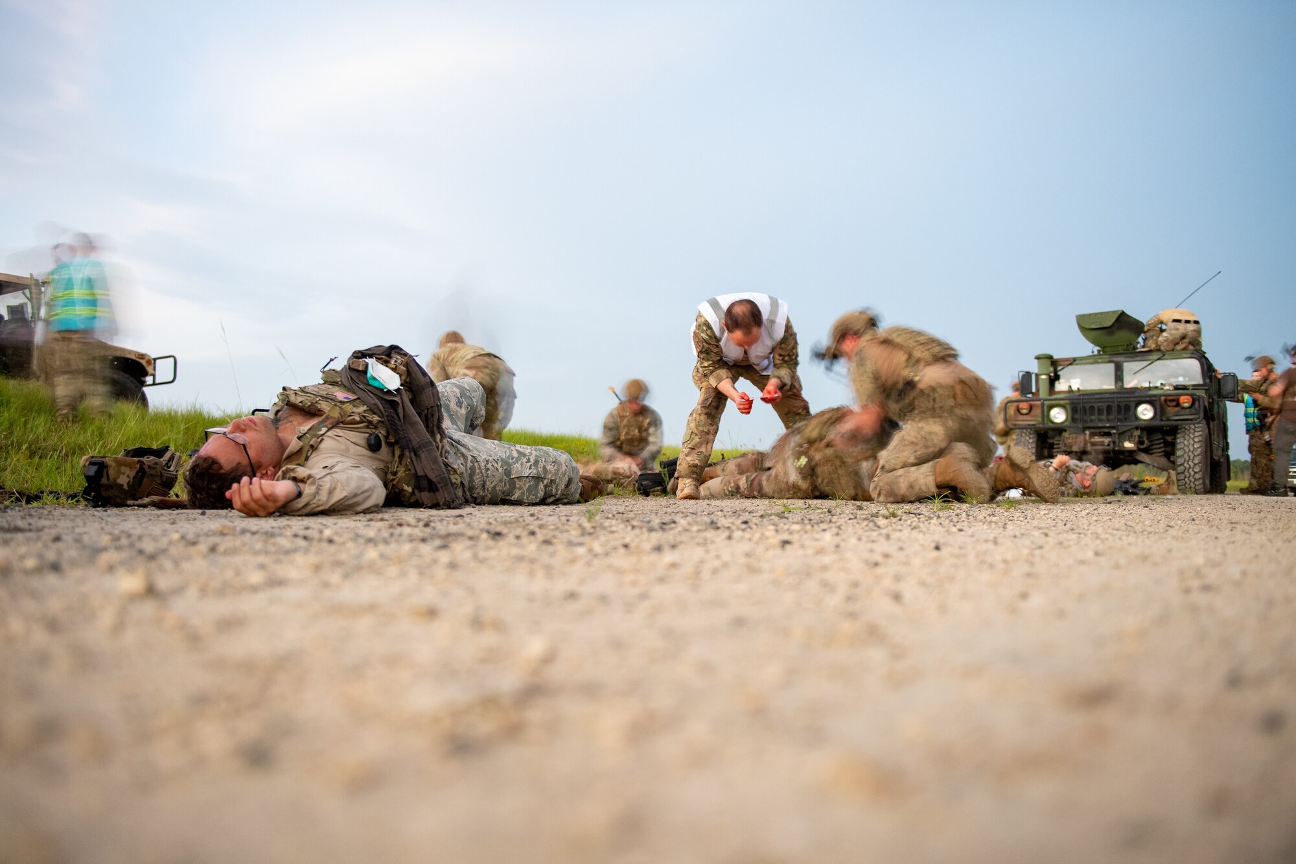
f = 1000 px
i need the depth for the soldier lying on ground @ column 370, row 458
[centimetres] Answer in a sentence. The distance between the lens and the soldier lying on ground @ column 370, row 458 is 332cm.
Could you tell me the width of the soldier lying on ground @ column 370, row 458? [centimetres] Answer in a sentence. The real width of the soldier lying on ground @ column 370, row 458 is roughly 52cm.
